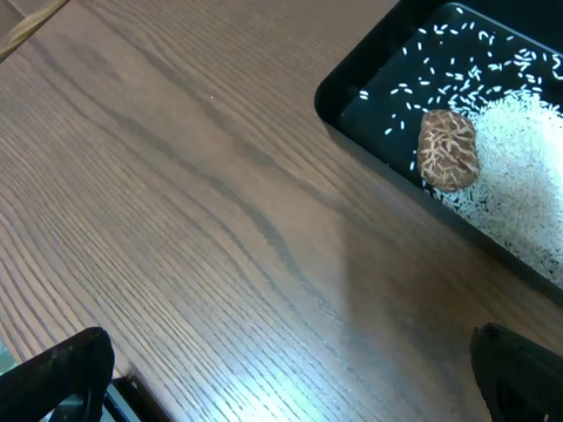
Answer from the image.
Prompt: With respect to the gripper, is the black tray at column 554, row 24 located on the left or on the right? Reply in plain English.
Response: The lateral correction needed for the black tray at column 554, row 24 is to the right.

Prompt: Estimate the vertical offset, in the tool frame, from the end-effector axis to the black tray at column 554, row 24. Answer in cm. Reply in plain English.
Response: The TCP, moving up or down in the gripper's own frame to center on the black tray at column 554, row 24, needs to go 7.4 cm up.

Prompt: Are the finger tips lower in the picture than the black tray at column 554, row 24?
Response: Yes.

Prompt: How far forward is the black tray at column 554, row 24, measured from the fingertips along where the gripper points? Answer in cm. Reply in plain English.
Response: The black tray at column 554, row 24 lies ahead of the gripper tips, along the gripper axis, by 24.9 cm.

